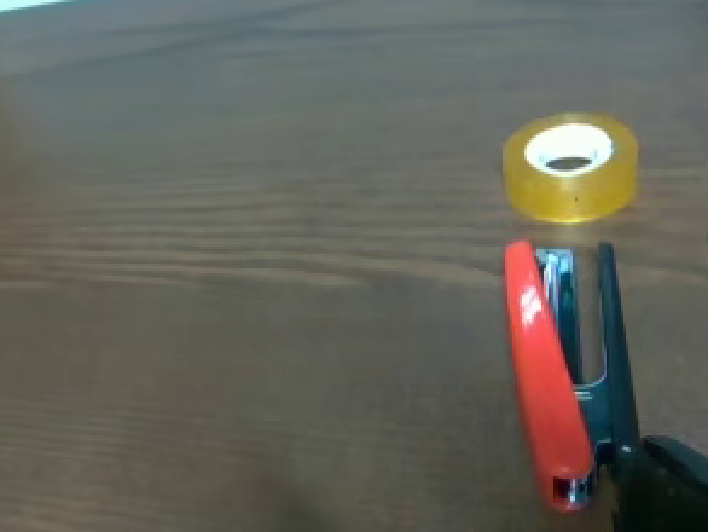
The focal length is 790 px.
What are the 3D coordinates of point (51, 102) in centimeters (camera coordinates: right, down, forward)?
(-21.2, -11.4, 52.3)

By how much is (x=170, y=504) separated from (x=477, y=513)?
10.5 centimetres

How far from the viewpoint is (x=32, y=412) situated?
1.053 ft

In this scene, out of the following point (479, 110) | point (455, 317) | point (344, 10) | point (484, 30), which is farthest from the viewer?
point (344, 10)

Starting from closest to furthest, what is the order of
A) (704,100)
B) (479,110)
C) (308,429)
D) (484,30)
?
(308,429)
(704,100)
(479,110)
(484,30)

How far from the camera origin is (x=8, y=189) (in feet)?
1.477

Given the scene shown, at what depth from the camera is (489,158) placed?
0.386 m

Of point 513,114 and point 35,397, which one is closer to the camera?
point 35,397

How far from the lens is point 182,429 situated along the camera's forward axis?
0.302 metres

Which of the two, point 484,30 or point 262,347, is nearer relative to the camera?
point 262,347

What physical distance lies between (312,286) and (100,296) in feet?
0.343

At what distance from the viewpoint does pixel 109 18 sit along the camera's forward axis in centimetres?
61.0

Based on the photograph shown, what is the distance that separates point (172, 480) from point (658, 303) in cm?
18.9

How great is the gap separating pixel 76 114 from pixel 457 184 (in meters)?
0.273

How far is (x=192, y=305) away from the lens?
35.0cm

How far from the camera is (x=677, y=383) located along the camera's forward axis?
11.11 inches

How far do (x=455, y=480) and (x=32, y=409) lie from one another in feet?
0.574

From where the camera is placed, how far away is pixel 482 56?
45.5 cm

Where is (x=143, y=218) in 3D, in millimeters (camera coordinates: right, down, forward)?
(-112, -25, 404)

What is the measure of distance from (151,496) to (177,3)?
0.438m

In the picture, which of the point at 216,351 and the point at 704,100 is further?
the point at 704,100

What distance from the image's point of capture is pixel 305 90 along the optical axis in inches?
18.29

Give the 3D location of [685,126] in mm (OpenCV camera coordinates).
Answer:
(150, -65, 377)
